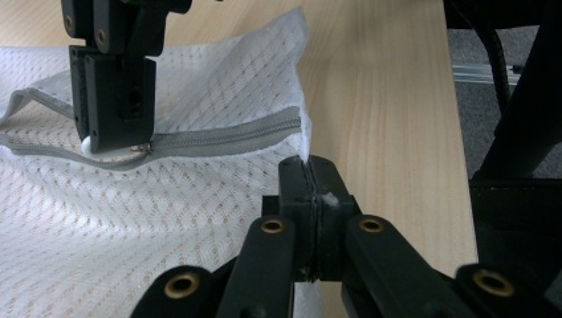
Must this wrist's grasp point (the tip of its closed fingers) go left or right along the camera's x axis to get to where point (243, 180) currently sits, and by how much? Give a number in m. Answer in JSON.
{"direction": "left", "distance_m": 0.026}

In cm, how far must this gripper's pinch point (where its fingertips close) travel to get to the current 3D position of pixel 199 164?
4.9

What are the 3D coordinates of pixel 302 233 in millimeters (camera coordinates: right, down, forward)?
(6, 20, 75)

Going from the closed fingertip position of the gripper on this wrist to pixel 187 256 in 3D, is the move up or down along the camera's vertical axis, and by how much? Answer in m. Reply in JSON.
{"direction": "down", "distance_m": 0.027}

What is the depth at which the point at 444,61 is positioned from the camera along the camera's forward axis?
0.168 metres

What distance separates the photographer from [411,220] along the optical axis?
0.120m

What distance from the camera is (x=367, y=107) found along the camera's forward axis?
15.6cm

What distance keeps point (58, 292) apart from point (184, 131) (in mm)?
85

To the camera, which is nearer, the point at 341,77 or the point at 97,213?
the point at 97,213

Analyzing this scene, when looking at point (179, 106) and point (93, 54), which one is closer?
point (93, 54)

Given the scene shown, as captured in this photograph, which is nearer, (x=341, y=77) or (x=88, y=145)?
(x=88, y=145)

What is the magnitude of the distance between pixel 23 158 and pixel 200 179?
0.107 meters

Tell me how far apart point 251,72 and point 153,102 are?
0.066 metres

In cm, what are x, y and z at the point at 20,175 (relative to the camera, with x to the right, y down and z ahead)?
(-13.7, 0.9, 15.0)

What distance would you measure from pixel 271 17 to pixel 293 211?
18.1 cm

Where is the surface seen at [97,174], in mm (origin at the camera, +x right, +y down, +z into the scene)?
(-91, 7, 142)

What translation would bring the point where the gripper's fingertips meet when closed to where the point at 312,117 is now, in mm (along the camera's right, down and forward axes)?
(7, -30, 43)

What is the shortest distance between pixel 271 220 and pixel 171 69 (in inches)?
6.01

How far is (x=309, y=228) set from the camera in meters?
0.075

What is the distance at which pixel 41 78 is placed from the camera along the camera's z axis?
0.190m

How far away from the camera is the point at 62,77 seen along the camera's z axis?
0.187m

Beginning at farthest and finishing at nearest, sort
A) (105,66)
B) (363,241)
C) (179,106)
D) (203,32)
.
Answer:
(203,32) > (179,106) > (105,66) > (363,241)

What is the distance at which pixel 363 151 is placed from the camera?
0.141 meters

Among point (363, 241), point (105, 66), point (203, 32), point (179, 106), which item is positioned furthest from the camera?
point (203, 32)

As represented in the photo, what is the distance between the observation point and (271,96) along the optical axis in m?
0.158

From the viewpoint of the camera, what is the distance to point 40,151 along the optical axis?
0.503 feet
